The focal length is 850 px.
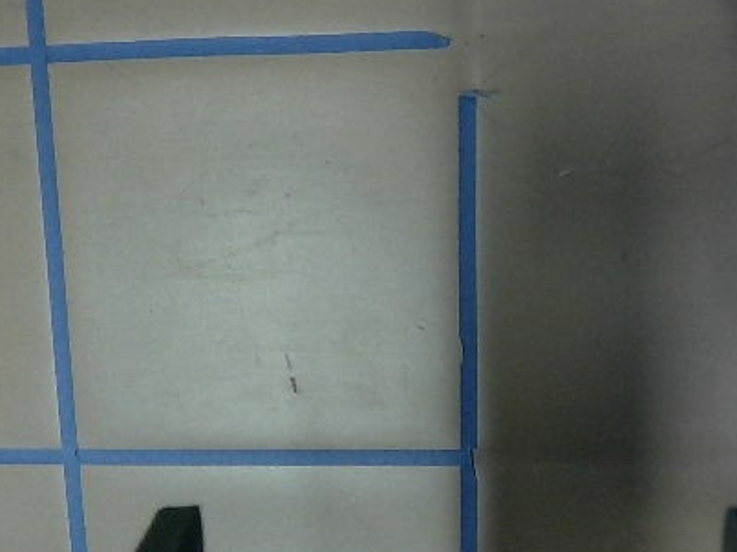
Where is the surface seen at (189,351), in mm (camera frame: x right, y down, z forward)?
(-106, 45, 503)

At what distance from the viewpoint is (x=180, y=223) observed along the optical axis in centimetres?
49.0

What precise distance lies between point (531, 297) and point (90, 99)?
275mm

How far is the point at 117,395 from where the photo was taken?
51.3cm

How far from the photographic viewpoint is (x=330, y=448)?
1.660ft

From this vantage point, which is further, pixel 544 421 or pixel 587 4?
pixel 544 421

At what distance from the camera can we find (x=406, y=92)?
0.465m

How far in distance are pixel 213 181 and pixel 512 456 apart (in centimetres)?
23.6

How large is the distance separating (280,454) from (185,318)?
0.099 metres

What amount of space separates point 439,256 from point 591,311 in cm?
9.1

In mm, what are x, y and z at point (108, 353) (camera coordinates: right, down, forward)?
(-155, 46, 508)

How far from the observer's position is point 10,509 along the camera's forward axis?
0.533m

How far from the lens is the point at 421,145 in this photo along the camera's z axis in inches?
18.49

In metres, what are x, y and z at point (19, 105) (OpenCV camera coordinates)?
(-0.201, -0.099, 0.487)

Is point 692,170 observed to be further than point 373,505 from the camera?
No

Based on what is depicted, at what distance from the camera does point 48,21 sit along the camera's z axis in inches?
18.78

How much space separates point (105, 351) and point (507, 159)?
262mm

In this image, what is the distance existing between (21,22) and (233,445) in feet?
0.896

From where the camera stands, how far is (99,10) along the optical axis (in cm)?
47.3

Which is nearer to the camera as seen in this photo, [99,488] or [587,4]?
[587,4]

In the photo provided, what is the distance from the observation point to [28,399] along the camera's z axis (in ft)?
1.700
